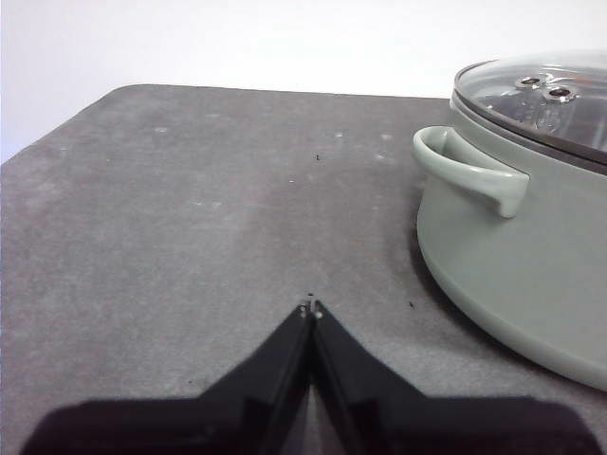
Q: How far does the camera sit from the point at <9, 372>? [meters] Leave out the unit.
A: 0.245
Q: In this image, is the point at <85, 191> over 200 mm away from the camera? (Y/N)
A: Y
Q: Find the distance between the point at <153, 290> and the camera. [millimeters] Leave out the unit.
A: 306
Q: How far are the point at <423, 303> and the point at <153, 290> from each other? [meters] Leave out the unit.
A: 0.192
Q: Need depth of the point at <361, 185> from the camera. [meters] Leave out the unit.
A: 0.460
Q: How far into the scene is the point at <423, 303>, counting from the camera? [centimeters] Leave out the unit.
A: 30.7
